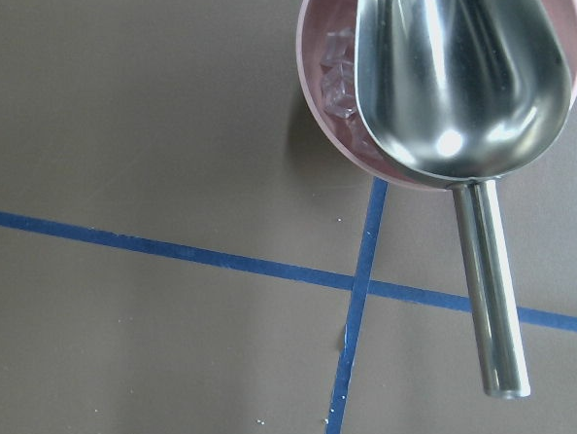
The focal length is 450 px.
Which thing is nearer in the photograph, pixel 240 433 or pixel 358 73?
pixel 358 73

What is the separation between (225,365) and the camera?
0.31 meters

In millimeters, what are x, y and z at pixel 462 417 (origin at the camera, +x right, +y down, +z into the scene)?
(119, 137, 304)

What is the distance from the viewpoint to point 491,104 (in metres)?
0.21

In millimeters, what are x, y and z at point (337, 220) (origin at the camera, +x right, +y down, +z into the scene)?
(33, 2, 305)

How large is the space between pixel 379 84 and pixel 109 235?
205 millimetres

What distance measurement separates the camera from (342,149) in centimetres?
23.0

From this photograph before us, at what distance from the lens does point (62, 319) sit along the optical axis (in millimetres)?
309

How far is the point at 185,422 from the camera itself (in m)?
0.31

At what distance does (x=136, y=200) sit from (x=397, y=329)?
198mm

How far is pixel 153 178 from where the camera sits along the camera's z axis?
30.7 centimetres

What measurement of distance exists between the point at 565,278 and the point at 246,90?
0.25 m

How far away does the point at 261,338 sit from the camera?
30.6 cm

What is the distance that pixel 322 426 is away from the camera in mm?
306

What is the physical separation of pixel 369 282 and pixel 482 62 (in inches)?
6.03

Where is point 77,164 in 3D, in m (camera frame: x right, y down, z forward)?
(-0.145, -0.036, 0.308)

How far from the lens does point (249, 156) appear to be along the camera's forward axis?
306 millimetres

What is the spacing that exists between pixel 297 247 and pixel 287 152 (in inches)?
2.56

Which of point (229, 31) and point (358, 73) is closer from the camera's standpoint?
point (358, 73)

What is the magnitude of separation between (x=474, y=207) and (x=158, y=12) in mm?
242
